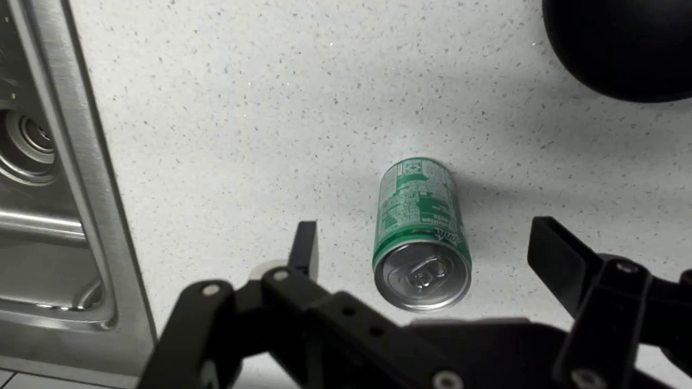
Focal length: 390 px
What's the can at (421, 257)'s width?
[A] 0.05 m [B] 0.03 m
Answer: [A] 0.05 m
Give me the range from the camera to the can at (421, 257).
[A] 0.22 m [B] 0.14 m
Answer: [A] 0.22 m
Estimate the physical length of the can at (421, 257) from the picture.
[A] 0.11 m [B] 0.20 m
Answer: [A] 0.11 m
